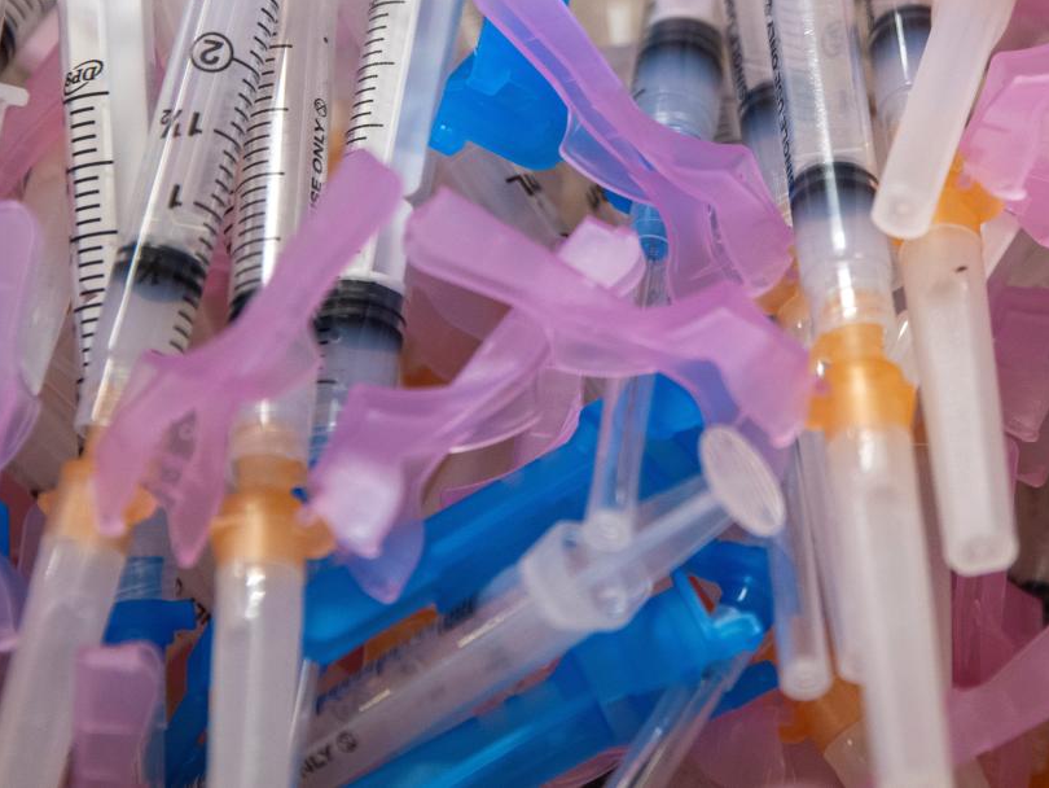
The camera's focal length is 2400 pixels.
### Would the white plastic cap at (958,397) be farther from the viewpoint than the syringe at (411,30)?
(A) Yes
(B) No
B

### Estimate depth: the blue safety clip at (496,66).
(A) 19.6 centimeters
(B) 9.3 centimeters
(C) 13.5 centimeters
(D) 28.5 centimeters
D

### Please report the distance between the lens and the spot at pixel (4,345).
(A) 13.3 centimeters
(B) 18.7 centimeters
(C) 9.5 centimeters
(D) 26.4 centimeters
D

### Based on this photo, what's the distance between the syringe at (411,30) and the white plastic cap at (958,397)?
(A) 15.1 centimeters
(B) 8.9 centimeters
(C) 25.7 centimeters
B

